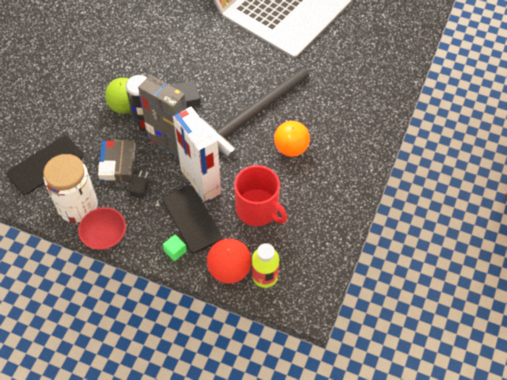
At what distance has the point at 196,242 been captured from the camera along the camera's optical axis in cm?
145.7

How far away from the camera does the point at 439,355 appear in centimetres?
208.5

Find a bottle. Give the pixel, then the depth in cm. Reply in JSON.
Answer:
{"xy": [264, 266], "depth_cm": 134.8}

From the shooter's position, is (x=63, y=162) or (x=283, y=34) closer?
(x=63, y=162)

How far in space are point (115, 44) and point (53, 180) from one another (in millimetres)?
484

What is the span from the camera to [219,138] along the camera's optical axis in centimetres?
156.5

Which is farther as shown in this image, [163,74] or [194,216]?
[163,74]

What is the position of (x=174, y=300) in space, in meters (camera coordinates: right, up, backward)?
(-0.231, -0.324, -2.170)

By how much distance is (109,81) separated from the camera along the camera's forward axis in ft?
5.513

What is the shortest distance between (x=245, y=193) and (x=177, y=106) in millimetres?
230

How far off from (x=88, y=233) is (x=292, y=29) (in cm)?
68.6

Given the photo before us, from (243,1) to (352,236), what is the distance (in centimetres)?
67.5

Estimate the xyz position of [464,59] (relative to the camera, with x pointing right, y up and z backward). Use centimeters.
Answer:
(75.7, 46.8, -265.3)

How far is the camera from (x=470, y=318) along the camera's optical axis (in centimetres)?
214.2

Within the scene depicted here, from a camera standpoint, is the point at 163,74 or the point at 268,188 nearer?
the point at 268,188

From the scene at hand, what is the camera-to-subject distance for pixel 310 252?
145.6cm

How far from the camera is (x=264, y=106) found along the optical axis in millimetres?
1621

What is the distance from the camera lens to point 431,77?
260.9 cm

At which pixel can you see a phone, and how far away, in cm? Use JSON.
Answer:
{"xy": [35, 164], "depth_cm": 155.3}
